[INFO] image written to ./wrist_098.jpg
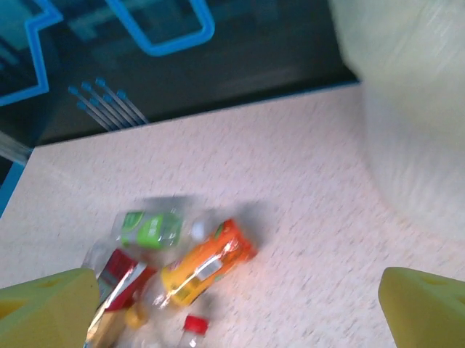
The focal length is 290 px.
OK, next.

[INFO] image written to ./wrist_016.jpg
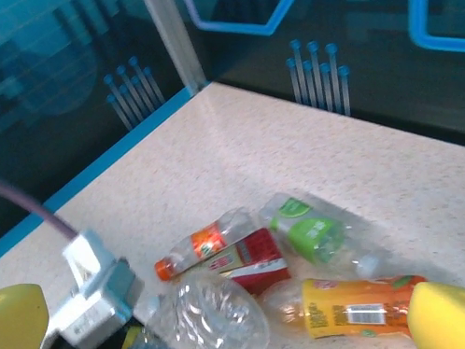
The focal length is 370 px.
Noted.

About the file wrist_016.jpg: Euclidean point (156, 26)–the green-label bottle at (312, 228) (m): 0.623
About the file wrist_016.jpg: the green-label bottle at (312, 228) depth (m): 0.450
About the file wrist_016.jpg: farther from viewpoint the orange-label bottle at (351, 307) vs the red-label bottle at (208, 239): red-label bottle
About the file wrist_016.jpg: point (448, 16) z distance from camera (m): 0.447
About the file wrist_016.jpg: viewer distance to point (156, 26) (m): 0.833
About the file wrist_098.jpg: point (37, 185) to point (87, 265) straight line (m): 0.368
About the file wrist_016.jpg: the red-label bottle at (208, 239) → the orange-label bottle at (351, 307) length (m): 0.197
